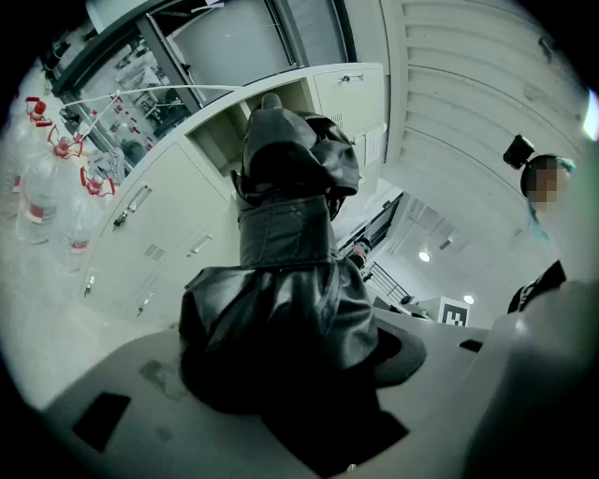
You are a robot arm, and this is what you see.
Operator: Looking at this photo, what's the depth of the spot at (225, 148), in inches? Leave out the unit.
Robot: 25.2
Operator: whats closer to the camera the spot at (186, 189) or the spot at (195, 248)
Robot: spot at (186, 189)
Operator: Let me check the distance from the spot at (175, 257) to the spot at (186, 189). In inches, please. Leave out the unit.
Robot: 11.7
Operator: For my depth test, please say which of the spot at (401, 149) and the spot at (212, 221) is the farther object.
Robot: spot at (401, 149)
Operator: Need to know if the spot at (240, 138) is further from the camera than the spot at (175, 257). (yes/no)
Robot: Yes
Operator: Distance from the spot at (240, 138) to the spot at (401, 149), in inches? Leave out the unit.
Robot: 78.6
